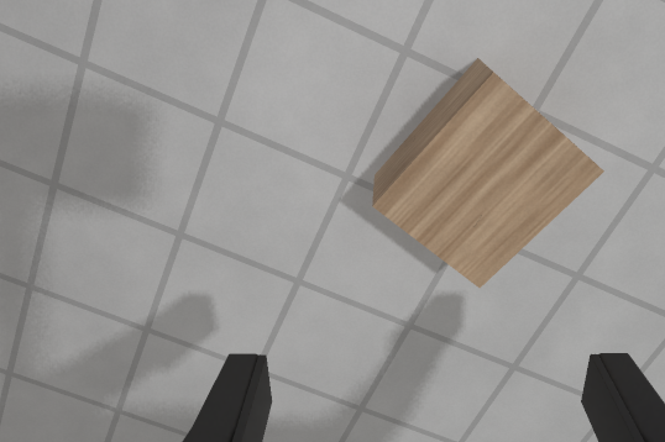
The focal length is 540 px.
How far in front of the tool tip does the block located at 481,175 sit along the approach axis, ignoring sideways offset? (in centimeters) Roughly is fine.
5 centimetres
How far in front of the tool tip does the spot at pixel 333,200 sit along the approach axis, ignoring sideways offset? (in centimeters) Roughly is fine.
7 centimetres
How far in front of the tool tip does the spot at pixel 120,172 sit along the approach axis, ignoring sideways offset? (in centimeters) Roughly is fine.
8 centimetres
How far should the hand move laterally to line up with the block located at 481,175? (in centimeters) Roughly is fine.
2 centimetres right
